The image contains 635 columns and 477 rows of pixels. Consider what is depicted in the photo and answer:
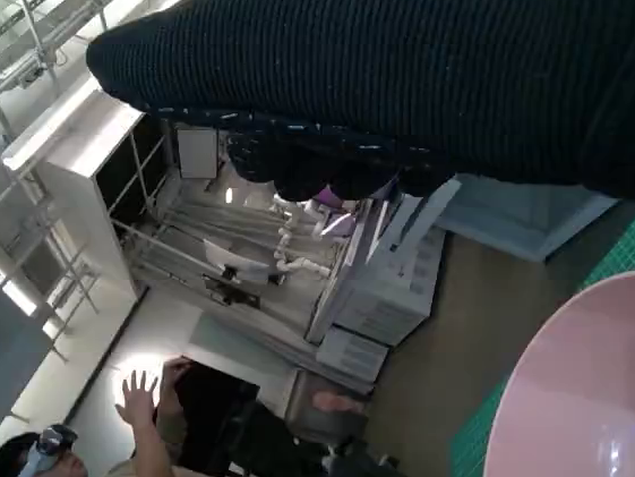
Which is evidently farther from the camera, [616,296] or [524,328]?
[524,328]

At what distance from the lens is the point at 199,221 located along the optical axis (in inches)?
182.33

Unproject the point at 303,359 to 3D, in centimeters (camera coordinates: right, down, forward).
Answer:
(-12.3, 108.4, 406.3)

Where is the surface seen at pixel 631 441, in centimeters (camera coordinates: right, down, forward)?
(19.9, 12.9, 29.6)

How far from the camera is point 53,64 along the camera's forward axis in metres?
2.615

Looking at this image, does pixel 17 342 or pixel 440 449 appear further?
pixel 17 342

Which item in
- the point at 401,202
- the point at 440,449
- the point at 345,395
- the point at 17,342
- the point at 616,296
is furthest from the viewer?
the point at 345,395

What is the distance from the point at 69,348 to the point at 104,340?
296 mm

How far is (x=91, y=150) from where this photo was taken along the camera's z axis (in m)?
2.897

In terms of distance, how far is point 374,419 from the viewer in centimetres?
352.0

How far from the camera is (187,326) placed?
422.5 cm

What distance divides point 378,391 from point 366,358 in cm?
28.0

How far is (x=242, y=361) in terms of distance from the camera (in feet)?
13.618

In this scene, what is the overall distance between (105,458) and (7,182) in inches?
92.14

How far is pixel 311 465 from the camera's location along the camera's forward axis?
2.502m

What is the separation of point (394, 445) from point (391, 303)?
91.0 cm

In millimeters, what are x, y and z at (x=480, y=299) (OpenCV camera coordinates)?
(877, 330, 2482)

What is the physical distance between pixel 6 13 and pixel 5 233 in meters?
1.303

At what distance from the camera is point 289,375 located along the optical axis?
4.162 meters

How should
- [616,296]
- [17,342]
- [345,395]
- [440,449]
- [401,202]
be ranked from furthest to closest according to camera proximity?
[345,395] > [17,342] > [440,449] > [401,202] > [616,296]

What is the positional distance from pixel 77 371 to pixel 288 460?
7.775ft

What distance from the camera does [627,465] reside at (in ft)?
0.966

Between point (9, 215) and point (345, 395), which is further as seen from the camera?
point (345, 395)
